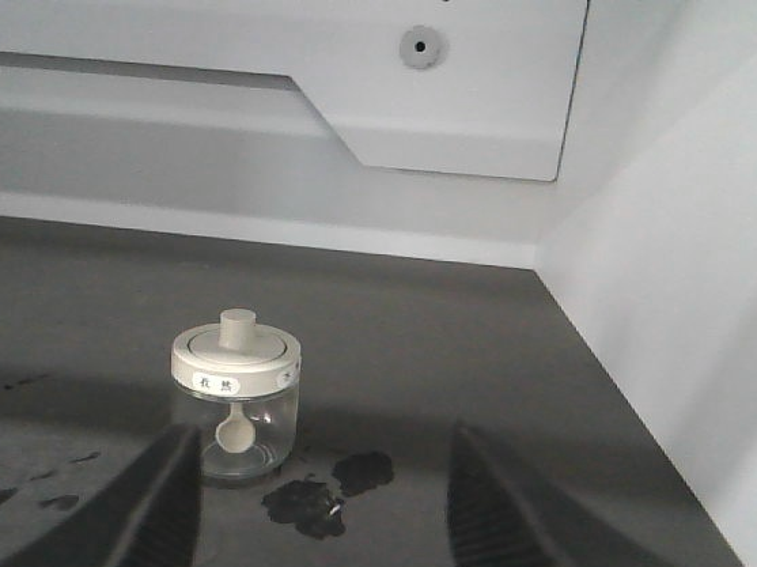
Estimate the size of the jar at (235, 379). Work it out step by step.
Actual size ≈ 10.7 cm
Opposite edges: (235, 309), (235, 482)
Size in pixels = 482 − 309 = 173 px
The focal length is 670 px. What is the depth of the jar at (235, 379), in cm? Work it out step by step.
Depth = focal length × actual size ÷ size in pixels = 670 × 10.7 ÷ 173 = 41.4 cm
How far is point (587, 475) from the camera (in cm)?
46.2
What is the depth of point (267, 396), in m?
0.396
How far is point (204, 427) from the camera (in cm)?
40.5
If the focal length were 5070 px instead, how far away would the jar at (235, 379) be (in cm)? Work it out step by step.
Depth = focal length × actual size ÷ size in pixels = 5070 × 10.7 ÷ 173 = 313.6 cm
